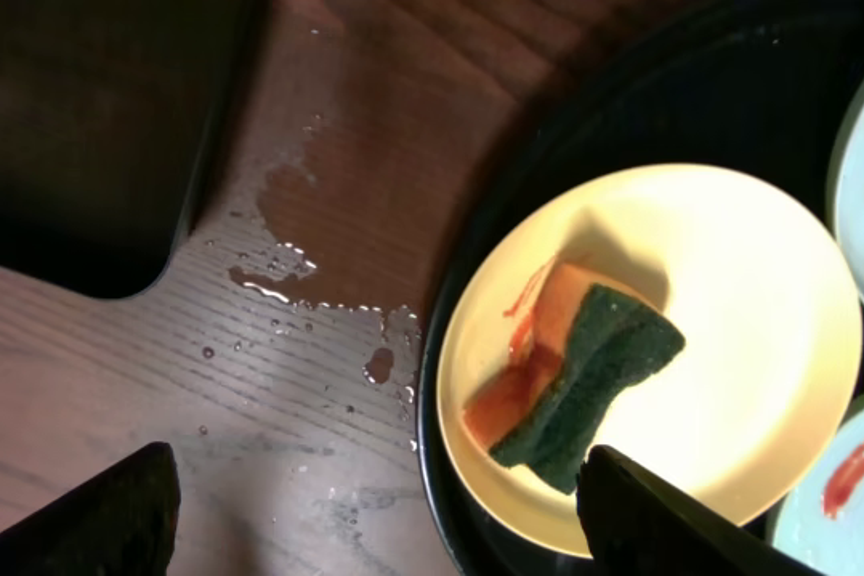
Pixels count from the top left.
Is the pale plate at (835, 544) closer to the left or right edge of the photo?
right
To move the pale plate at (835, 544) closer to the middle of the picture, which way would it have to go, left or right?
left
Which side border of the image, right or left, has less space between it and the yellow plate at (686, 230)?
right
